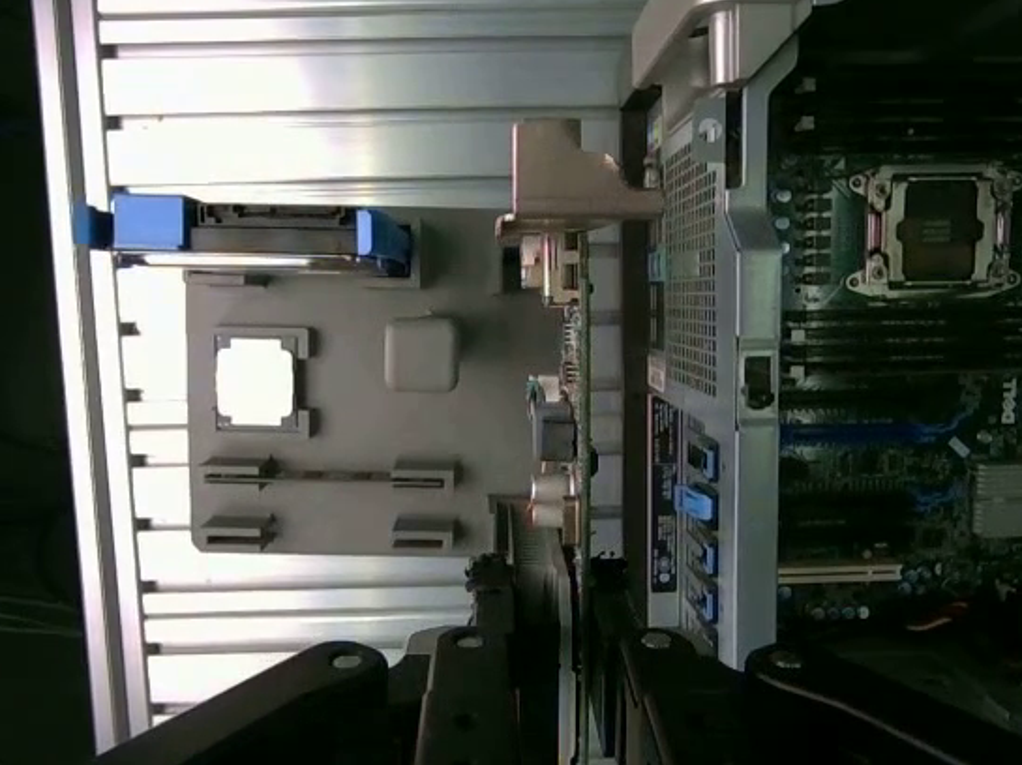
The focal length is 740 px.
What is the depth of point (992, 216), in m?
0.416
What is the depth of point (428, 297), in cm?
43.4
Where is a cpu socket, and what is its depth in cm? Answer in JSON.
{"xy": [940, 218], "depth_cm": 41.6}
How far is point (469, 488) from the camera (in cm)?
44.6
